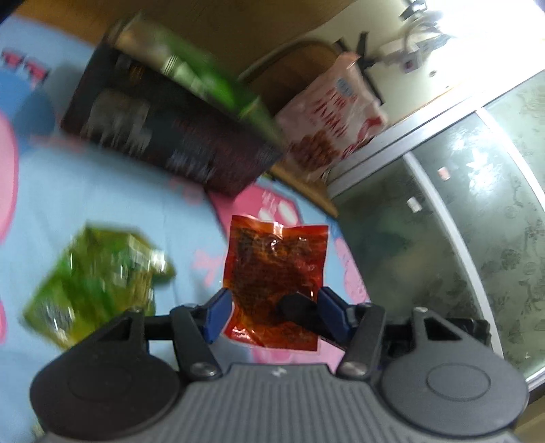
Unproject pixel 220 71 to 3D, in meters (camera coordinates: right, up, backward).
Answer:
(-0.068, 0.190, -0.246)

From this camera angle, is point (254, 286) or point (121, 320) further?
point (254, 286)

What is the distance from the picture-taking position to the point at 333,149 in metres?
0.44

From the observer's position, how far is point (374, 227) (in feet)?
2.02

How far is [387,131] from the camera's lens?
0.60 metres

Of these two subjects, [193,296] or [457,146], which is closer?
[193,296]

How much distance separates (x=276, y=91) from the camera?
0.40m

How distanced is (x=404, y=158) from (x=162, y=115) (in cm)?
60.0

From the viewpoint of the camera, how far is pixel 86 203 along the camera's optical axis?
0.13 metres

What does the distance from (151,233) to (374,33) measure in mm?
489

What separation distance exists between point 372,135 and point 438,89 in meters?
0.28

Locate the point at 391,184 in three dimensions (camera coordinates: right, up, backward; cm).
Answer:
(29.0, 12.8, -59.8)

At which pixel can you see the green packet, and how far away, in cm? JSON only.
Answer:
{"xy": [99, 276], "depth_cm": 11.2}

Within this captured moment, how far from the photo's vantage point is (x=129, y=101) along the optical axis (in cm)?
13.6

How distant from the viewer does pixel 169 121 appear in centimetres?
16.4

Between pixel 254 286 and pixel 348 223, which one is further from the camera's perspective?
pixel 348 223

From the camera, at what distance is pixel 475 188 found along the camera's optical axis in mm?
464

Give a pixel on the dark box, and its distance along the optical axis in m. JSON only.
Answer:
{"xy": [170, 136], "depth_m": 0.176}

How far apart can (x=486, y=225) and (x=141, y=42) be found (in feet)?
2.29
